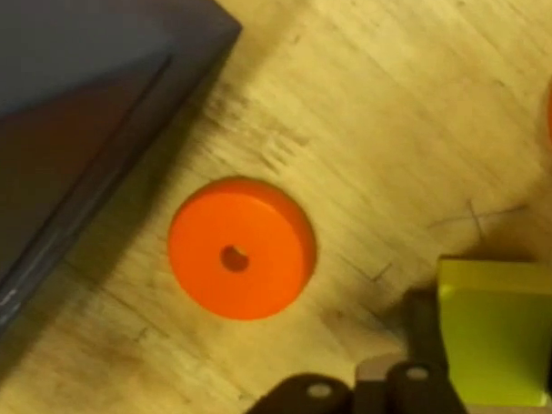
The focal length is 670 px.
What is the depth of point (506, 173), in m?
0.158
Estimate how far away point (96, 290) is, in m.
0.188
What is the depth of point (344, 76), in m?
0.153
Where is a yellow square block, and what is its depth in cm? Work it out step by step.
Pixel: (499, 336)
Endpoints: (499, 261), (499, 406)
Size in pixels = 406 − 261 = 145 px
Physical size ≈ 3.6 cm
Depth = focal length × physical size ÷ size in pixels = 670 × 3.6 ÷ 145 = 16.6 cm
